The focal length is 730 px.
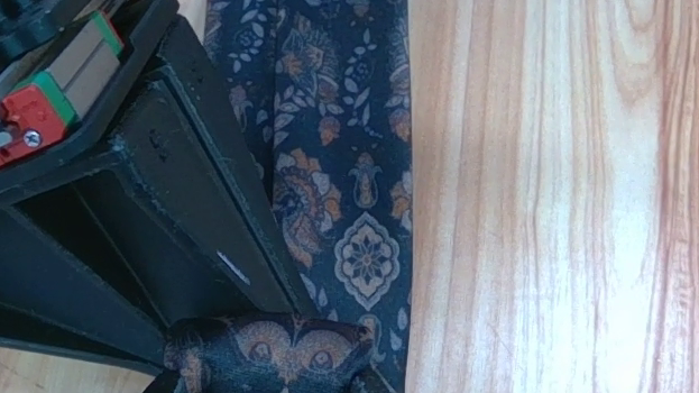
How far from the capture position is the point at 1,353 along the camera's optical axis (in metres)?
0.18

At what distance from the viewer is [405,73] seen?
187mm

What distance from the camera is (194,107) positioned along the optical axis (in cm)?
13.2

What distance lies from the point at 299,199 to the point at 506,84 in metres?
0.06

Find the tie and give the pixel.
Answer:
(331, 120)

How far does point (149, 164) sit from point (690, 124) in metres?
0.14

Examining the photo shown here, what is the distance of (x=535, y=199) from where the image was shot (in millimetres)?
183

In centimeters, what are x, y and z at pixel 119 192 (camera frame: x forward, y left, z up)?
(12.4, 4.0, 0.1)

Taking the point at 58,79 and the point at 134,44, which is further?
the point at 134,44

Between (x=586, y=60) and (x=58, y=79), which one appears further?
(x=586, y=60)

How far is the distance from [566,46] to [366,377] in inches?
4.38

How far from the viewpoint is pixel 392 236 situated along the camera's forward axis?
6.72 inches

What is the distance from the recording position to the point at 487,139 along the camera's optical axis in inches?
7.45

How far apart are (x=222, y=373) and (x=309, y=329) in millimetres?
17

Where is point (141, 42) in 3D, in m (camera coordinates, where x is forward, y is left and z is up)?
(0.122, 0.035, 0.026)

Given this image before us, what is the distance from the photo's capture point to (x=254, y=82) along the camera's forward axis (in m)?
0.18

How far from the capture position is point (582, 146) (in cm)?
18.7

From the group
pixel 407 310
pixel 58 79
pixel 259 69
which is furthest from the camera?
pixel 259 69
